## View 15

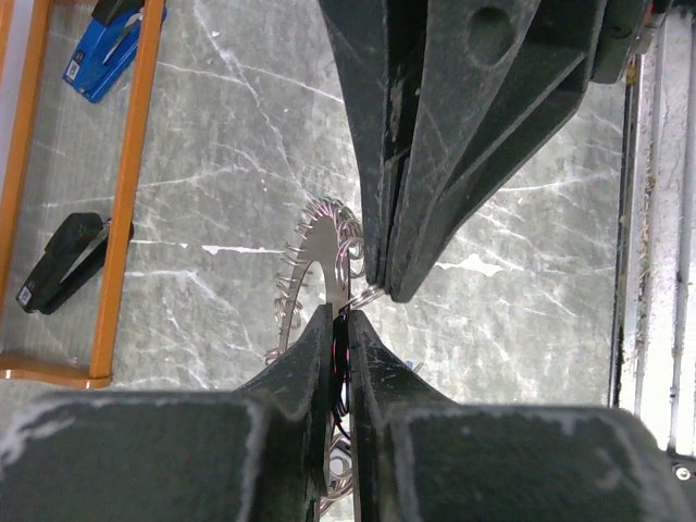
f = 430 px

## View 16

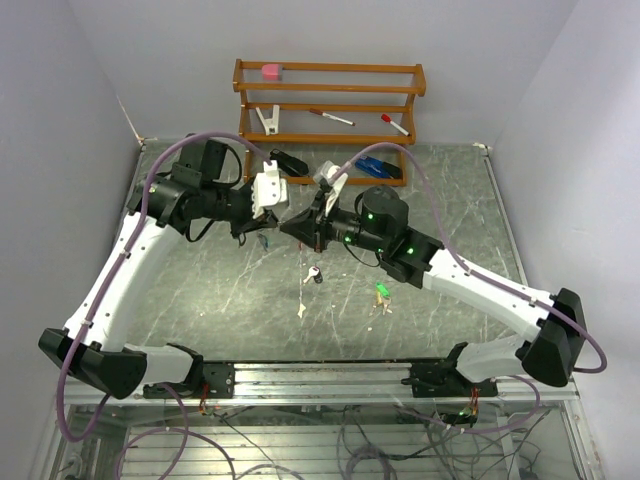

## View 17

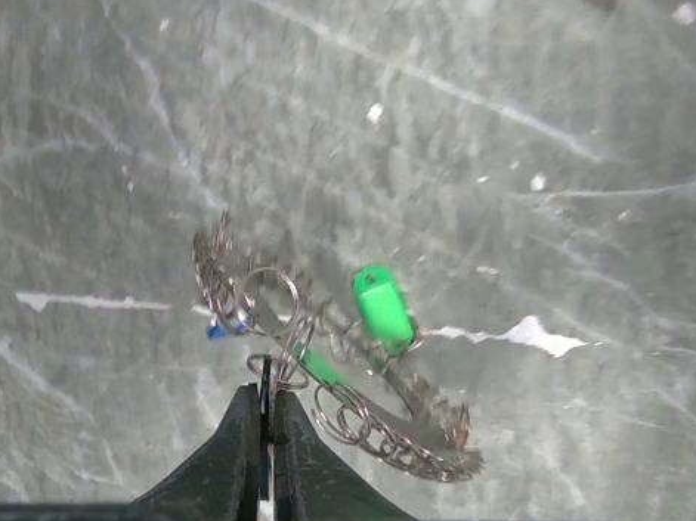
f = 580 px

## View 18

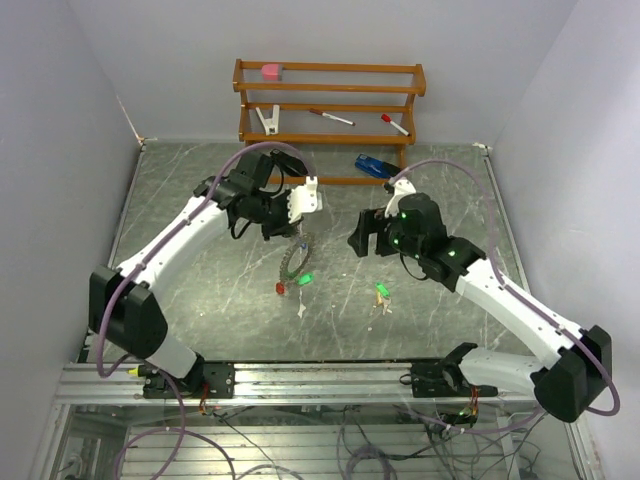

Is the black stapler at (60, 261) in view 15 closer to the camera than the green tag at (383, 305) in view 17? No.
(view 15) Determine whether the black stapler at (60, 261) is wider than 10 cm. No.
